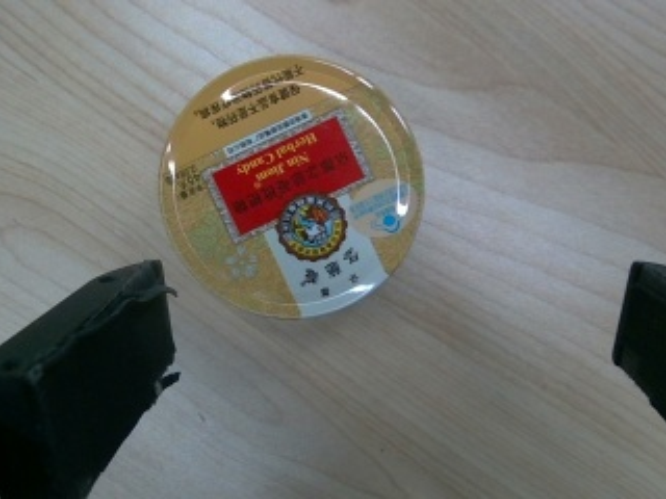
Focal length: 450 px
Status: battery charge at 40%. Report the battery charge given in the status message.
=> 40%
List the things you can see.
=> Round herbal candy tin, wood-grain surface, two black gripper fingers
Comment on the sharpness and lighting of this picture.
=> The picture is slightly soft and rather dim, with some bright glare along the shiny rim.
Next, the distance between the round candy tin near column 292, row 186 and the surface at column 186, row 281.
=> About 0.049m
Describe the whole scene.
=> A round gold tin with a red label reading "Nin Jiom Herbal Candy" lies on a pale wood-grain surface, with its printing upside down to the camera. Black gripper fingers reach in from the left and right edges, and nothing is held between them.
